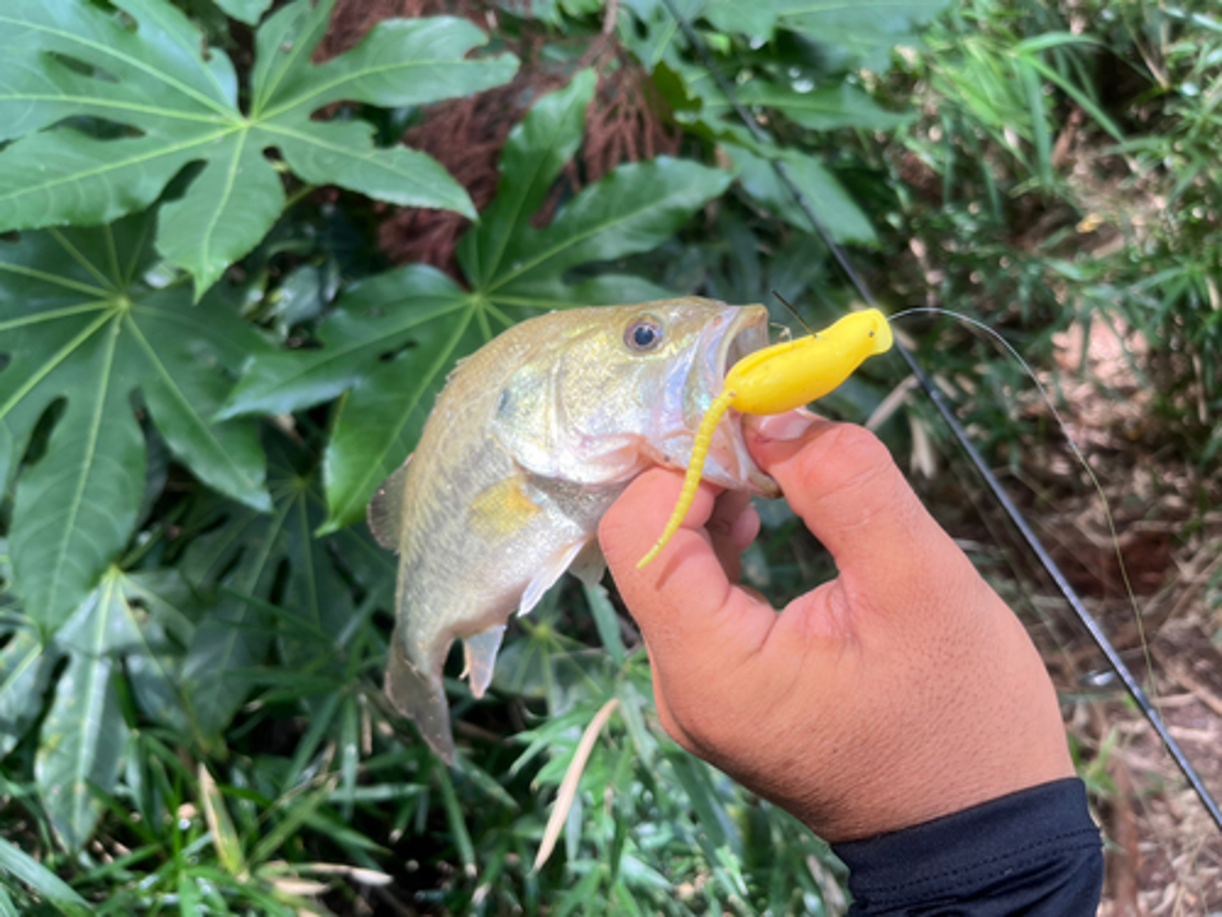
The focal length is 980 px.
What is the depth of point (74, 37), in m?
0.399
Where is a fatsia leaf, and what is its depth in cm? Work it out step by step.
Location: (458, 321)
Edges: (223, 414), (678, 160)
Size in pixels = sqrt((678 - 223)^2 + (414 - 160)^2) = 521 px
Real size ≈ 23.4 cm
Depth = focal length * real size / size in pixels = 980 * 23.4 / 521 = 44.0 cm
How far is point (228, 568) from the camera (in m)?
0.563
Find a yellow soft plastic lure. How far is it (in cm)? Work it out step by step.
Location: (783, 387)
Edges: (636, 566), (876, 309)
Size in pixels = sqrt((876 - 636)^2 + (566 - 309)^2) = 352 px
Real size ≈ 9.1 cm
Depth = focal length * real size / size in pixels = 980 * 9.1 / 352 = 25.3 cm
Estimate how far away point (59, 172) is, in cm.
37.3
